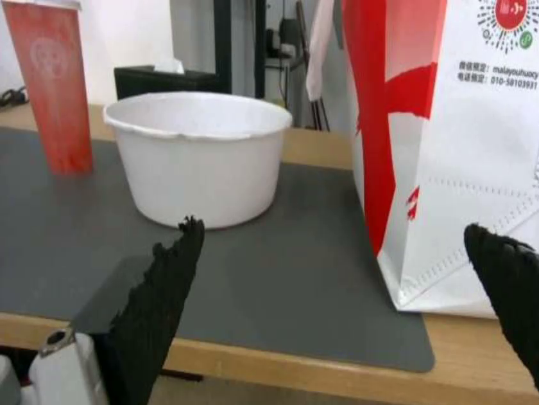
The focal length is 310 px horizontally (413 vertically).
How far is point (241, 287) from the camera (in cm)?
30.9
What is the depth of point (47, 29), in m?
0.394
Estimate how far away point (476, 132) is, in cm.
23.7
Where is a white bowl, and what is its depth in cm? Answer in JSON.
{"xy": [199, 158], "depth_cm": 32.7}
